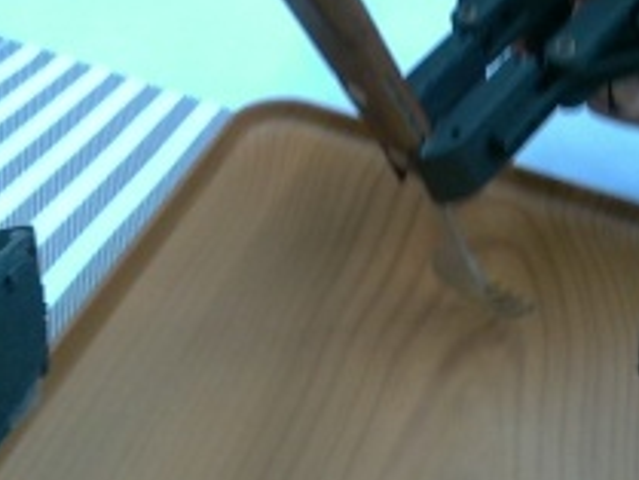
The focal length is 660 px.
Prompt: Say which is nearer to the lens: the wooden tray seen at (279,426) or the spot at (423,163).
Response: The spot at (423,163) is nearer the lens.

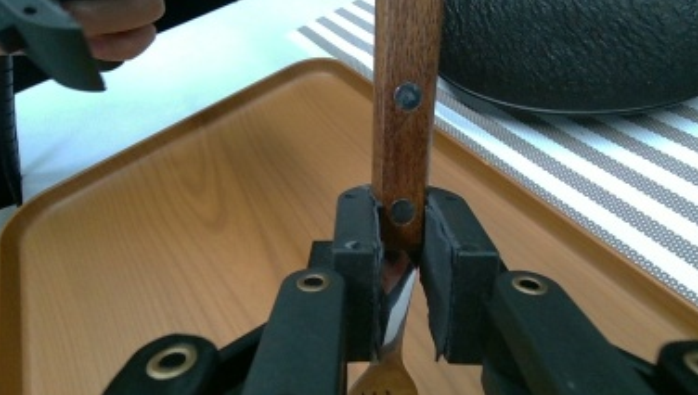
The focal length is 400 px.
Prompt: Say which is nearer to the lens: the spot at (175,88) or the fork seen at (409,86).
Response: The fork seen at (409,86) is nearer the lens.

